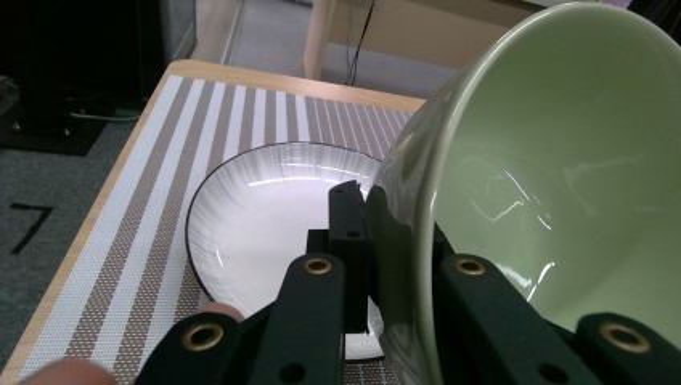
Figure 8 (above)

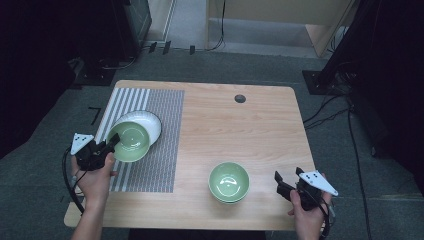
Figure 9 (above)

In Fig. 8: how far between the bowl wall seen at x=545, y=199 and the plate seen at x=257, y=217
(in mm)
Close to 180 mm.

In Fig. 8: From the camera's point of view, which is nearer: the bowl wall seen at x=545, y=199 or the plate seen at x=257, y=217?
The bowl wall, it seems.

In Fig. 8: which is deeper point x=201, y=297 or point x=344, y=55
Point x=344, y=55, I'd say.

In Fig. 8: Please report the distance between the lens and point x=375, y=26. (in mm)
Looks like 1482 mm.

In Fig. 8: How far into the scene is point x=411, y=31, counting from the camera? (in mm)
Roughly 1523 mm from the viewpoint.

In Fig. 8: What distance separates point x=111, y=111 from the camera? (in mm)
Roughly 1306 mm.

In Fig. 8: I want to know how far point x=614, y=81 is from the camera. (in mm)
Depth: 121 mm.

